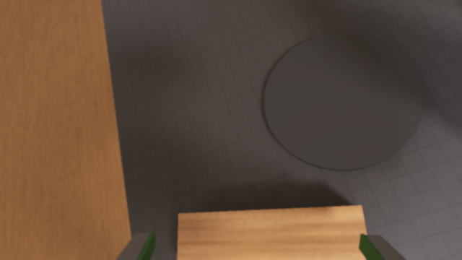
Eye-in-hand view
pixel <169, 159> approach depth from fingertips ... 9cm
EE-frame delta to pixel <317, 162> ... 4cm right; 1cm up; 6cm forward
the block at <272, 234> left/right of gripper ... right
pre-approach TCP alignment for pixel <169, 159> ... 5cm left; 0cm up
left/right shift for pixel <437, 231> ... 9cm right
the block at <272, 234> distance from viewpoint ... 13cm
